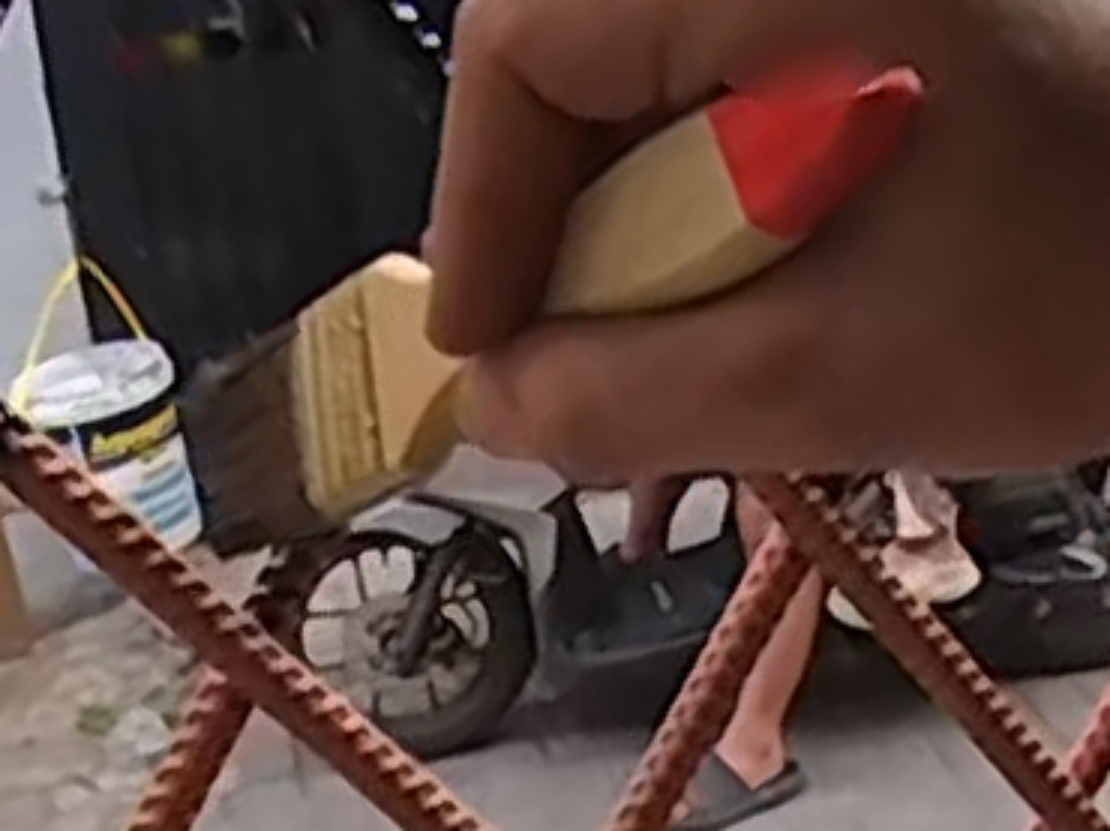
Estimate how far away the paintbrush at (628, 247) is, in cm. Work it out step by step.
Edge pixels: (207, 517), (918, 78)
Actual size parallel to the image plane ≈ 11.7 cm
Apparent size = √((918 − 207)² + (517 − 78)²) = 836 px
Focal length ≈ 1900 px
Distance = focal length × actual size ÷ apparent size = 1900 × 11.7 ÷ 836 = 26.6 cm
